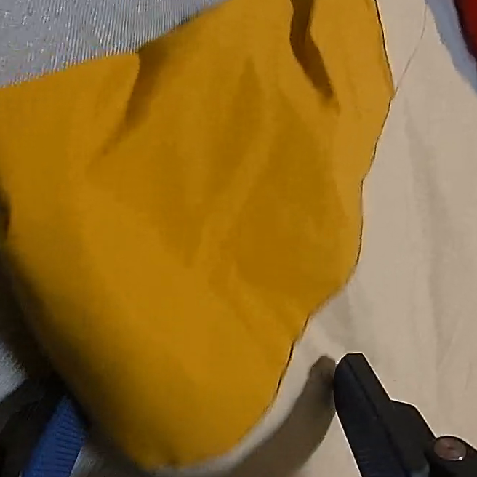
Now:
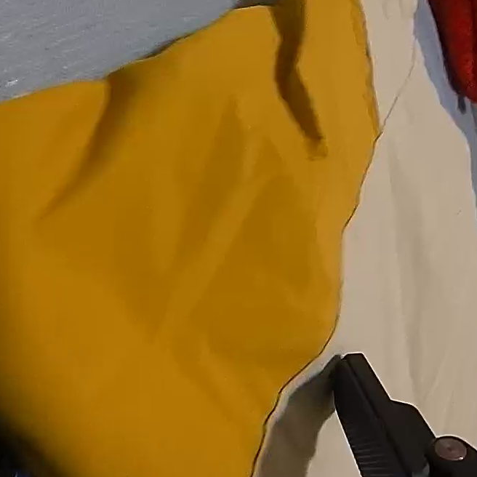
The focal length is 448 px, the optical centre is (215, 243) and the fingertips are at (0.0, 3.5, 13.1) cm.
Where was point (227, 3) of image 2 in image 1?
out of view
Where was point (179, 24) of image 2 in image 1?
out of view
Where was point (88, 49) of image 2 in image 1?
[119, 24]
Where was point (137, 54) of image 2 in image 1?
[164, 27]
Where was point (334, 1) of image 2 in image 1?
out of view
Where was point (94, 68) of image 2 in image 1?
[127, 41]
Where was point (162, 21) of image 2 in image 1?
out of view
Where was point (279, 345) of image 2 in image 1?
[303, 276]
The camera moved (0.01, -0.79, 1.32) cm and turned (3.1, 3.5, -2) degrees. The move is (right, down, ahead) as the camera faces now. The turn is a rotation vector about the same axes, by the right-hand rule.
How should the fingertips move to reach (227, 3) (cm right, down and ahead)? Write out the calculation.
Match in image 1: out of view, so can't triangulate
Estimated depth ~ 16.6 cm
Right of the camera ~ 0.5 cm
Down from the camera ~ -9.9 cm
From the fingertips = (right, down, depth) - fingertips = (0.5, -9.9, 16.6) - (0.0, 3.5, 13.1) = (0.5, -13.4, 3.5) cm
Would the fingertips close on that exact spot? no
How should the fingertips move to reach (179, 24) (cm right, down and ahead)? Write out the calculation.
Match in image 1: out of view, so can't triangulate
Estimated depth ~ 14.3 cm
Right of the camera ~ -1.3 cm
Down from the camera ~ -7.7 cm
From the fingertips = (right, down, depth) - fingertips = (-1.3, -7.7, 14.3) - (0.0, 3.5, 13.1) = (-1.3, -11.2, 1.2) cm
Would the fingertips close on that exact spot? no
